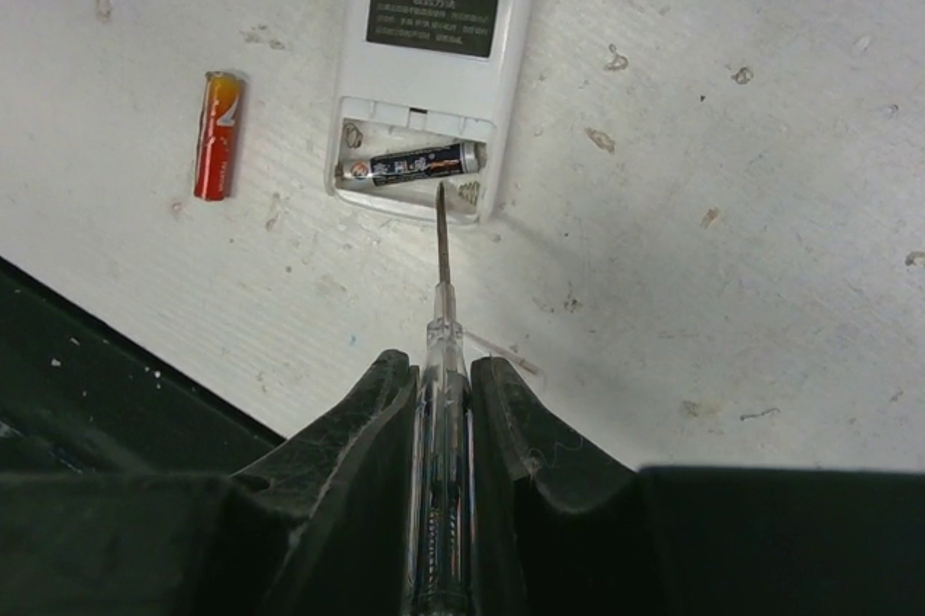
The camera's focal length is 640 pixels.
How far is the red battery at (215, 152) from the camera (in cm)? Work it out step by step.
Actual size ≈ 4.3 cm
Opposite edges: (209, 200), (226, 73)
Apparent size = √((226 − 209)² + (200 − 73)²) = 128 px
Distance = focal length × actual size / apparent size = 640 × 4.3 / 128 = 21.5 cm
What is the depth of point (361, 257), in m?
0.223
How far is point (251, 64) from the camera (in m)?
0.212
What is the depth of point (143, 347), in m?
0.247
